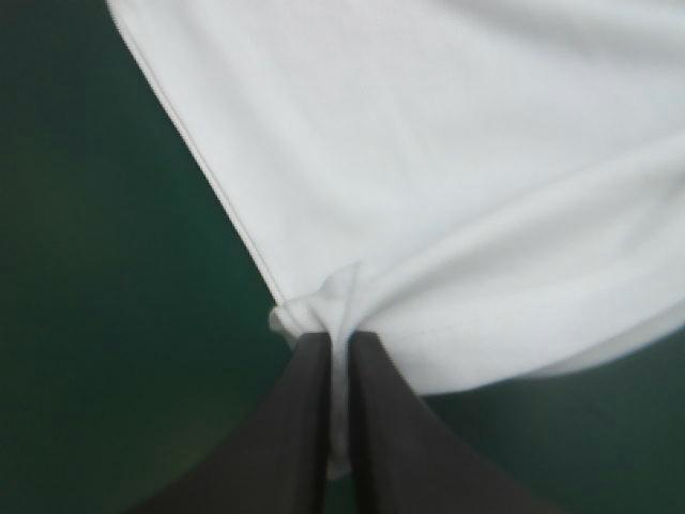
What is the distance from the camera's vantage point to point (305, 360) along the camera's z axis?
0.100m

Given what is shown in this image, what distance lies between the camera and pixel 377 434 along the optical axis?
0.253 feet

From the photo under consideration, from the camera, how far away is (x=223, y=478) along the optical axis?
0.214 feet

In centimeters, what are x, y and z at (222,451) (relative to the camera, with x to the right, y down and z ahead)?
(-1.5, 2.9, 7.1)

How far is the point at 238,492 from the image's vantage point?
0.202ft

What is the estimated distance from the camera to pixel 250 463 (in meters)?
0.069

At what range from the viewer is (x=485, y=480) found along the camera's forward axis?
0.213 feet

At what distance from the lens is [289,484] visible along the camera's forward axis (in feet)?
0.208

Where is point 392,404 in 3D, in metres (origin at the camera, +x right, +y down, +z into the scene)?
(0.009, 0.028, 0.085)

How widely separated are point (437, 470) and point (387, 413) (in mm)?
16

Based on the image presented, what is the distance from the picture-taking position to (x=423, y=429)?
78mm

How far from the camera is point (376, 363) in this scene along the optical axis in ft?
0.324

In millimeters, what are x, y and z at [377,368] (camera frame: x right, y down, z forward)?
(7, 25, 96)
